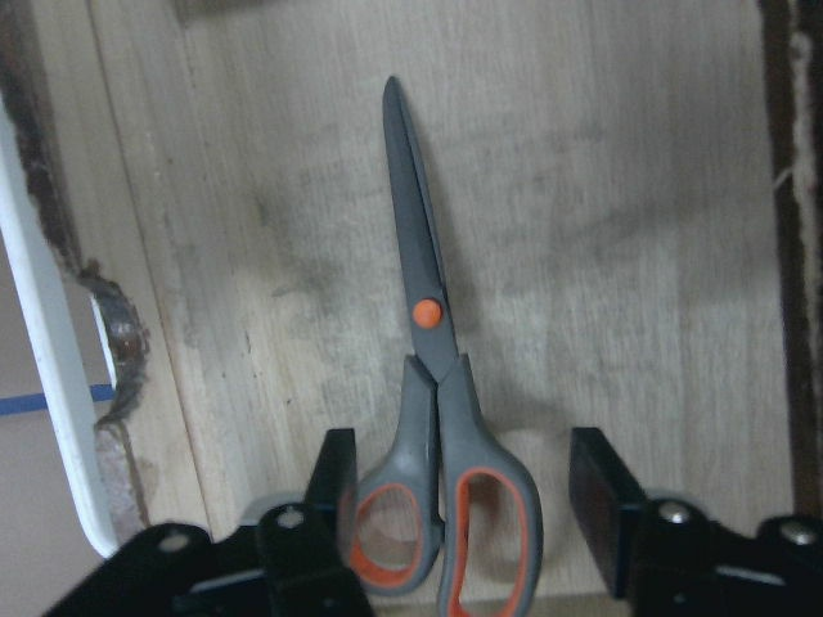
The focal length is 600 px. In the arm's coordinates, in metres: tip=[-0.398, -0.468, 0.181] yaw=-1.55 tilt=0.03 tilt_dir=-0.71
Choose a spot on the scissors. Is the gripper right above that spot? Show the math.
Scissors: pixel (426, 314)
Going straight down, the gripper lands at: (455, 391)
Offset right in the picture ≈ -0.009 m
Offset up in the picture ≈ 0.027 m
Picture right, in the arm's axes = (cos(yaw), sin(yaw)) = (cos(-1.55), sin(-1.55)) = (0.021, -1.000)
Picture up, in the arm's axes = (-sin(yaw), cos(yaw)) = (1.000, 0.021)
Move = offset right * picture right + offset up * picture up = -0.009 * (0.021, -1.000) + 0.027 * (1.000, 0.021) = (0.027, 0.010) m
Goal = tip + move = (-0.398, -0.468) + (0.027, 0.010) = (-0.371, -0.458) m
Distance to move = sqrt(0.027^2 + 0.010^2) = 0.029 m
Lined up (within 0.02 m)? 0.029 >= 0.02, so no
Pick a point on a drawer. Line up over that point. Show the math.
Drawer: pixel (642, 230)
Going straight down, the gripper lands at: (455, 391)
Offset right in the picture ≈ 0.066 m
Offset up in the picture ≈ 0.055 m
Picture right, in the arm's axes = (cos(yaw), sin(yaw)) = (cos(-1.55), sin(-1.55)) = (0.021, -1.000)
Picture up, in the arm's axes = (-sin(yaw), cos(yaw)) = (1.000, 0.021)
Move = offset right * picture right + offset up * picture up = 0.066 * (0.021, -1.000) + 0.055 * (1.000, 0.021) = (0.056, -0.065) m
Goal = tip + move = (-0.398, -0.468) + (0.056, -0.065) = (-0.342, -0.533) m
Distance to move = sqrt(0.056^2 + (-0.065)^2) = 0.086 m
Lined up before the move (within 0.02 m)? 0.086 >= 0.02, so no
